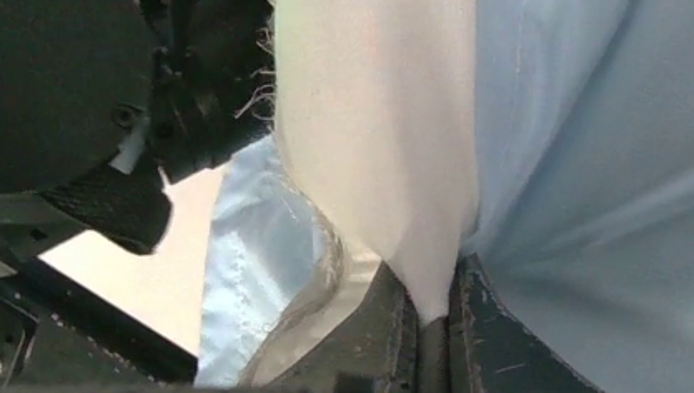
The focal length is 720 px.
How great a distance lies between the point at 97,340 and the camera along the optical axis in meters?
0.49

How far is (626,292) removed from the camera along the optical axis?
24.4cm

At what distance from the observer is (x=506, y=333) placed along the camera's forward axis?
0.09 meters

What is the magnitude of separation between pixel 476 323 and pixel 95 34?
10.5 centimetres

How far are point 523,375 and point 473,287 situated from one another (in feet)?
0.11

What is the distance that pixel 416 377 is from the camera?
0.274 feet

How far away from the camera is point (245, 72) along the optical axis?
229mm

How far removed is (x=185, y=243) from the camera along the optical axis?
0.46 metres

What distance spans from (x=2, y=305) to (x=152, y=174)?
340mm

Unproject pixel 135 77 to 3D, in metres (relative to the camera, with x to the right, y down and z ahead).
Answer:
(-0.044, -0.025, 0.158)

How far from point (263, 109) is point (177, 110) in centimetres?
2.7

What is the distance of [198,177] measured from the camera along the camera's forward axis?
452 millimetres

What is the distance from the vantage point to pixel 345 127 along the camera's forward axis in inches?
5.15

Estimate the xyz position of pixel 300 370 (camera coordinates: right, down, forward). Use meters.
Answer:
(-0.005, 0.021, 0.087)

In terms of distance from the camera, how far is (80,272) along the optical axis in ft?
1.60

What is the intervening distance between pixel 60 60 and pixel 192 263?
31.4 centimetres

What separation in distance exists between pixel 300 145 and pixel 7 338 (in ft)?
1.42

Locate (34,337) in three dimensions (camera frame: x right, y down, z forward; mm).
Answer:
(-203, 92, 499)
